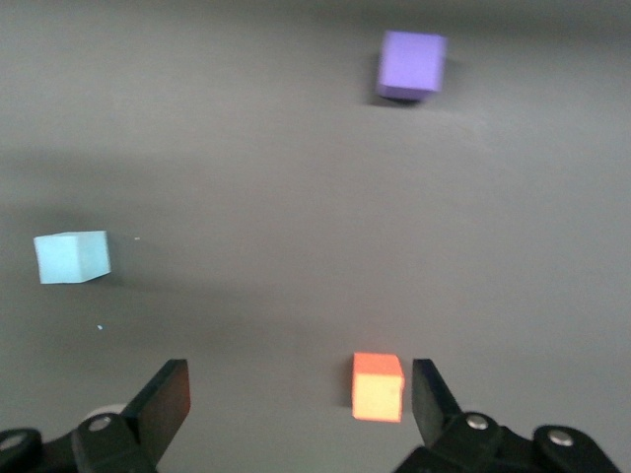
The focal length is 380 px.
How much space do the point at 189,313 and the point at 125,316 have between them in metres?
0.10

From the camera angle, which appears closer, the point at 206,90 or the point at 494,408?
the point at 206,90

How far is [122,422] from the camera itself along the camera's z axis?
0.354 feet

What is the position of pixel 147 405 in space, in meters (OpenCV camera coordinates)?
(-0.053, 0.052, 0.117)

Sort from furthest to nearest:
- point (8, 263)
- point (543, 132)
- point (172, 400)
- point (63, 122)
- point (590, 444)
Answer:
point (8, 263) → point (63, 122) → point (543, 132) → point (172, 400) → point (590, 444)

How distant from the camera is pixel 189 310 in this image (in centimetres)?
55.6

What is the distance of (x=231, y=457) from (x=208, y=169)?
1.446 ft

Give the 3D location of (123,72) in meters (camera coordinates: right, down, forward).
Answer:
(-0.262, -0.224, 0.510)

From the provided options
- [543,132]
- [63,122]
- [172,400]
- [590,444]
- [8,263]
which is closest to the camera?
[590,444]

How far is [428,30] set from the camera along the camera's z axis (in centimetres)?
47.9

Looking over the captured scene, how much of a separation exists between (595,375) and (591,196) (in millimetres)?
254

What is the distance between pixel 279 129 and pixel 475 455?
471mm

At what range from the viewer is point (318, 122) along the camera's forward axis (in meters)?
0.50

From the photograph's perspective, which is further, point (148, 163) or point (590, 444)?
point (148, 163)

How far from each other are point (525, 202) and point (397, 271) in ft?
0.63

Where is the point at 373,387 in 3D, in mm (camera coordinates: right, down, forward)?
(71, 194, 493)

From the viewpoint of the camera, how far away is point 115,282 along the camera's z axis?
0.56m

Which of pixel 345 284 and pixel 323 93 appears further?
pixel 345 284

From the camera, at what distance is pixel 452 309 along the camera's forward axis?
1.742 ft

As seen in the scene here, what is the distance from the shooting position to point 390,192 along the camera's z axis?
0.51 meters

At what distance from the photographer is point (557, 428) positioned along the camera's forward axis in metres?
0.10

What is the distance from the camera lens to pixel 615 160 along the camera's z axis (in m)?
0.49

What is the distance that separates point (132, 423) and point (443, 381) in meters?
0.10
